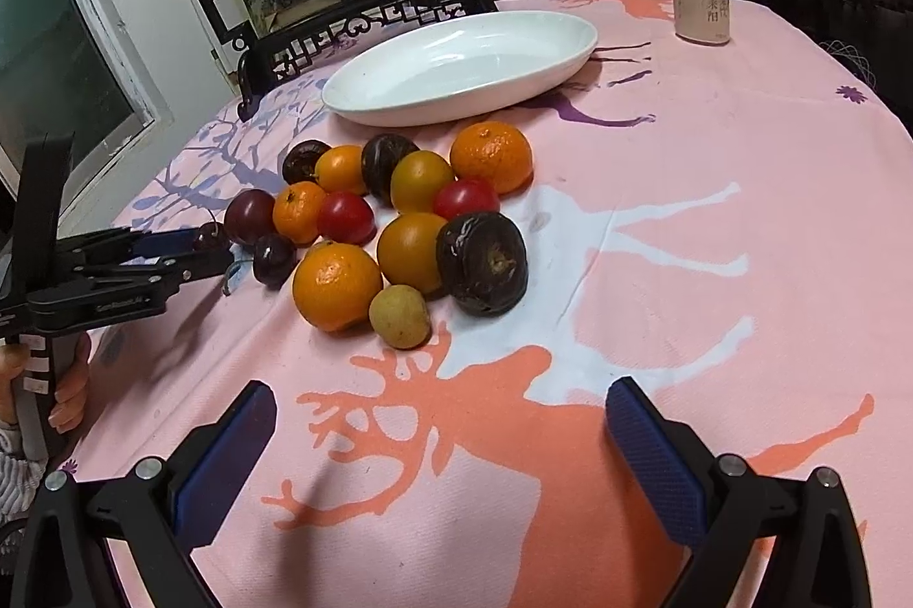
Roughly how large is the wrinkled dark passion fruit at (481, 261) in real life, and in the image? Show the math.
Real span ≈ 4.2 cm
Edges: (475, 213), (490, 317)
Span in the image = √((490 − 475)² + (317 − 213)²) = 105 px
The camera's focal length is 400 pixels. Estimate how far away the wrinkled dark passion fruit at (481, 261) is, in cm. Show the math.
Distance from the camera = focal length × real span / span in the image = 400 × 4.2 / 105 = 16.0 cm
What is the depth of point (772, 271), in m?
0.13
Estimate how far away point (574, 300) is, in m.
0.16
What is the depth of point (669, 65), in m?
0.27
